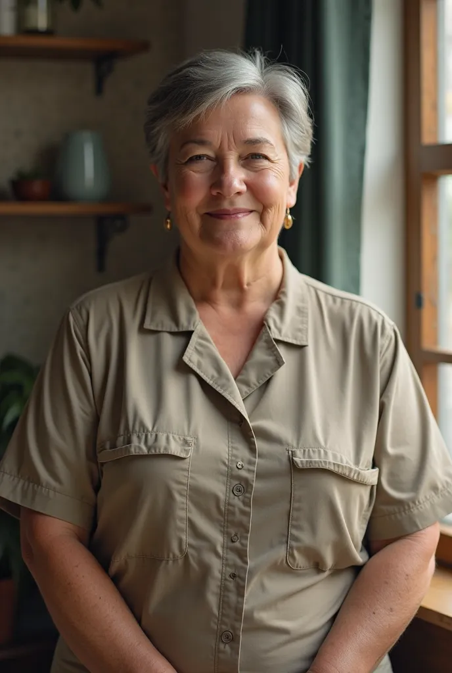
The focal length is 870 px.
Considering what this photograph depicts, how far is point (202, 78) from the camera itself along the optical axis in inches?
64.4

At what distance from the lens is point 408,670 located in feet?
6.23

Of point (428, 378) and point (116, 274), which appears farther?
point (116, 274)

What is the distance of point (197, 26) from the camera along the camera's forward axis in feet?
8.86

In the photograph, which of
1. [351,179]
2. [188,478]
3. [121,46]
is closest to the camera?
[188,478]

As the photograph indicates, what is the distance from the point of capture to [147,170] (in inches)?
111

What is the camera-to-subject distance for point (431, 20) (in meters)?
2.04

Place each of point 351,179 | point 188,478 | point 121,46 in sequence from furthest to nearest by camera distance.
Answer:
point 121,46 > point 351,179 > point 188,478

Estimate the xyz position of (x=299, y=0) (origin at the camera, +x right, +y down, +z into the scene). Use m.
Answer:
(0.17, -0.78, 2.01)

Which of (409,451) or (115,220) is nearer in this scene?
(409,451)

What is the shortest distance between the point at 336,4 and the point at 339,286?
2.08 feet

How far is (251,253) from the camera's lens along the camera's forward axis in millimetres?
1702

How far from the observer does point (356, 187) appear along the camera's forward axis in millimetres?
1997

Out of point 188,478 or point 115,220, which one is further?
point 115,220

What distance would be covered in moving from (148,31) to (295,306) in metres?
1.43

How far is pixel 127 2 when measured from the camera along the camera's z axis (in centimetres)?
273

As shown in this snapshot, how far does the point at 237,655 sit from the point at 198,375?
1.67 ft

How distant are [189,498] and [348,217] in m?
0.80

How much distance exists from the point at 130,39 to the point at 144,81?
0.14 m

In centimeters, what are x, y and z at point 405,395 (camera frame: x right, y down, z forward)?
(35, 12, 169)

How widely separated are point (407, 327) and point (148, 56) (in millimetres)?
1289

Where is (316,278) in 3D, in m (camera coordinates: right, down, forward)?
(0.21, -0.13, 2.01)

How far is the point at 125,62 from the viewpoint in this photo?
2.76 meters
